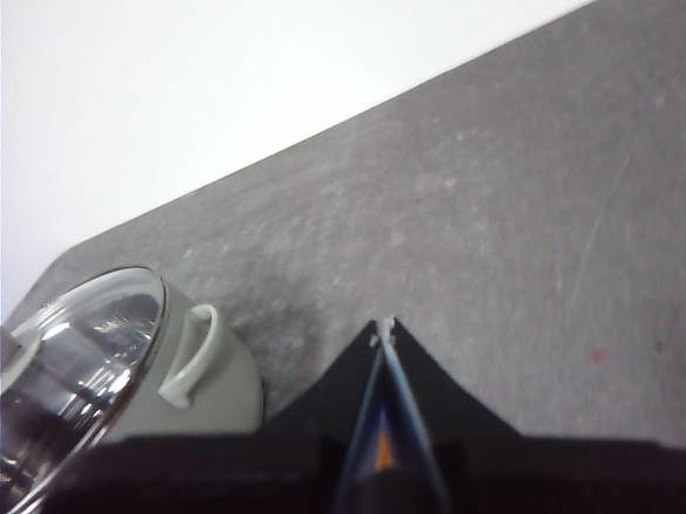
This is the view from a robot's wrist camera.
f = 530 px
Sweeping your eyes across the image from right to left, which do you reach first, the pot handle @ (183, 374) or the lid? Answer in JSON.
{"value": "the pot handle"}
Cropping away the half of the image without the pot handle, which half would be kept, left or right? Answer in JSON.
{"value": "left"}
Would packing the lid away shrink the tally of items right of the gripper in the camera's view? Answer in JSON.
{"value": "no"}
